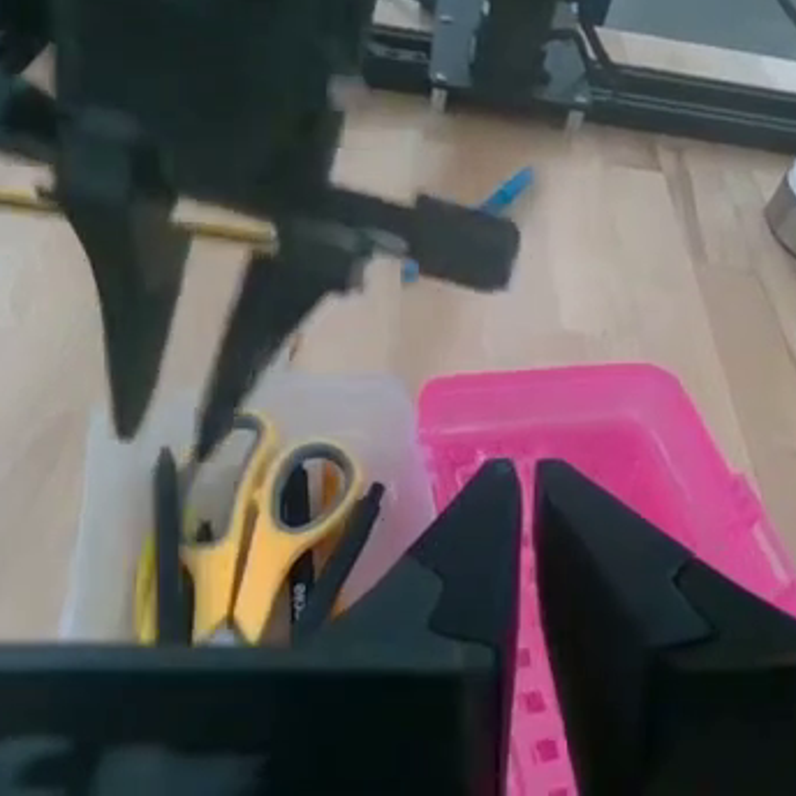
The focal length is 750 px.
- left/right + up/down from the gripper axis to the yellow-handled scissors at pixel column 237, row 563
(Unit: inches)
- left: 3.6 inches, down: 4.3 inches
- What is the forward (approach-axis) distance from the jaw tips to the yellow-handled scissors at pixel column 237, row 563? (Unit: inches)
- roughly 5.7 inches
